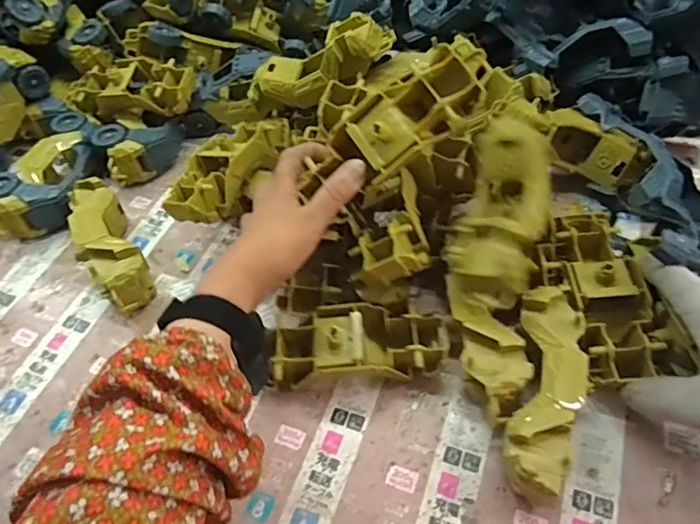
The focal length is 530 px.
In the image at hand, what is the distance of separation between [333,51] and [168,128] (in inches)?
9.23

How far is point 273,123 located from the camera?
0.577 m

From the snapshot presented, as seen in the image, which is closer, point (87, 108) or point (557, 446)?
point (557, 446)

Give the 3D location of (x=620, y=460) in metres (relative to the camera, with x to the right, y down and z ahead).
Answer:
(0.204, 0.150, 0.402)

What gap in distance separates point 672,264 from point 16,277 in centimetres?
62.7

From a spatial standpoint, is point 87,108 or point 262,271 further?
point 87,108

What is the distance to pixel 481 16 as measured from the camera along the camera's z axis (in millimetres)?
539

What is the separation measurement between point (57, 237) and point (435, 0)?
0.512m

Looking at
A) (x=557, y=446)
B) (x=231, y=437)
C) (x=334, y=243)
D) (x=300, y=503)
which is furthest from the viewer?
(x=334, y=243)

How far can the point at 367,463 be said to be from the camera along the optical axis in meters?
0.419

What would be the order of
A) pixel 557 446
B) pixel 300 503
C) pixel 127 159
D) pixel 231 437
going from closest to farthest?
1. pixel 231 437
2. pixel 557 446
3. pixel 300 503
4. pixel 127 159

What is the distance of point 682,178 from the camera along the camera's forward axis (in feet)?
1.631

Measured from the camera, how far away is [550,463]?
36.0cm

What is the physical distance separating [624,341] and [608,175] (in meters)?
0.175

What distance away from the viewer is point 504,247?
0.398 metres

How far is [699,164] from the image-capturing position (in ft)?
1.878

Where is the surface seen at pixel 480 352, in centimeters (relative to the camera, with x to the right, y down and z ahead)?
(10.4, 7.1, 42.1)

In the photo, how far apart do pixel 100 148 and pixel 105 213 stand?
0.113 metres

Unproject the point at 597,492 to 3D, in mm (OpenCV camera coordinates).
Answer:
(182, 169, 391)

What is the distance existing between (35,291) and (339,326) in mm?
340

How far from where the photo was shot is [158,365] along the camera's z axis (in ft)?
0.957

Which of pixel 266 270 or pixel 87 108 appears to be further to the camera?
pixel 87 108

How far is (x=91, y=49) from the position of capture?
25.65 inches
